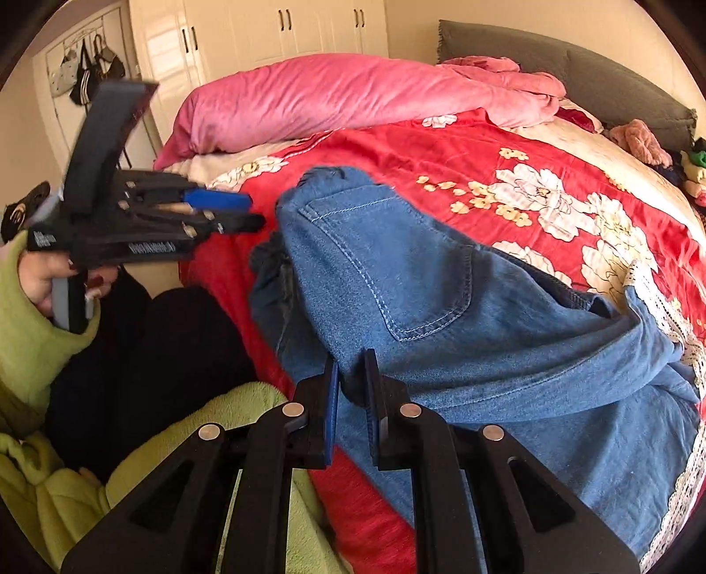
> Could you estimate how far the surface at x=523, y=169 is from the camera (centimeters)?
Around 31.2 cm
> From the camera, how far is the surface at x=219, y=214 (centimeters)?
Around 16.5 cm
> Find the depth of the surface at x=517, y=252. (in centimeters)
Around 21.9 cm
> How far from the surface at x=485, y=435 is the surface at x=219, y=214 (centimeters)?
Around 18.9 cm
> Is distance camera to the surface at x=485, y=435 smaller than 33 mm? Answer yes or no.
No
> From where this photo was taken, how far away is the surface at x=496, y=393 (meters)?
Around 0.117 m
